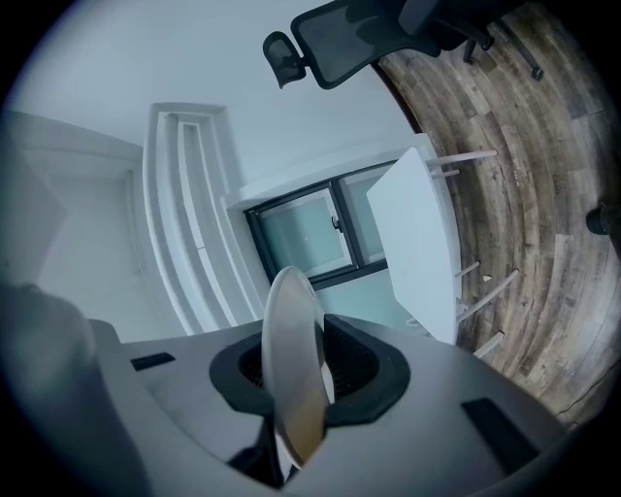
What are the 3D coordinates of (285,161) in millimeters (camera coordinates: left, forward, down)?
(202, 1009, -633)

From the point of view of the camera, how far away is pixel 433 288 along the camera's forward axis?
1.576ft

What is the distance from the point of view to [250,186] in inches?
39.96

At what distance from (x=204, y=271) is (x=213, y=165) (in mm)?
906

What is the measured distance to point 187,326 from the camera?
64.3 centimetres

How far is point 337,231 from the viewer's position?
1.36m

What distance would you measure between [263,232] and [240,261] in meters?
0.39

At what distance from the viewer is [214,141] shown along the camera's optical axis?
3.330 feet

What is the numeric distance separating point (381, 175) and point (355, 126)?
1.745 feet

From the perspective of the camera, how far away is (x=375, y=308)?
1.43m

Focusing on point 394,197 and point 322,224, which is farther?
point 322,224

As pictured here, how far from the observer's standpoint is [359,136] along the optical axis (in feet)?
3.06

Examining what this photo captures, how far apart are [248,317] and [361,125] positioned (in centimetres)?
186.0

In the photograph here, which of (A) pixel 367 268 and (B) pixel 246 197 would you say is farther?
(A) pixel 367 268

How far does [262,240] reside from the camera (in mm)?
1345

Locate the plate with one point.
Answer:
(293, 358)

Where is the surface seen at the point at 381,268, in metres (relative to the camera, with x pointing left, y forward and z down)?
(-0.651, 1.296, 0.216)
